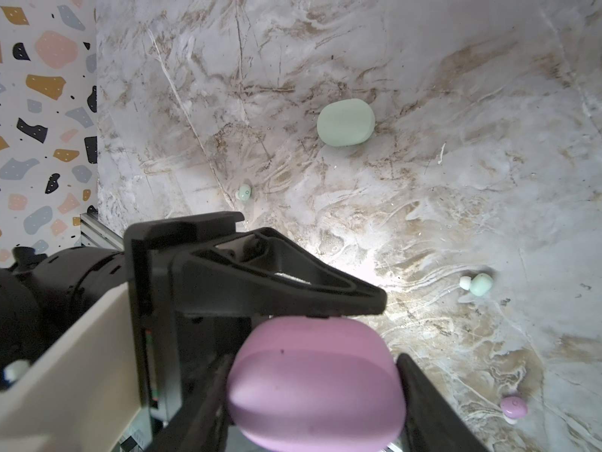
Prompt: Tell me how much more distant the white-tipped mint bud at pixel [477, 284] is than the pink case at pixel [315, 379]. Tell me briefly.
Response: Estimated 15.2 cm.

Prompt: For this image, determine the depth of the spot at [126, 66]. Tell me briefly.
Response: 45.0 cm.

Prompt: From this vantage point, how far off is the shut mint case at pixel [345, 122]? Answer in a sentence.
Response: Its depth is about 25.4 cm.

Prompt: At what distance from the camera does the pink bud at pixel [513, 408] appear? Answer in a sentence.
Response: I'd estimate 23.2 cm.

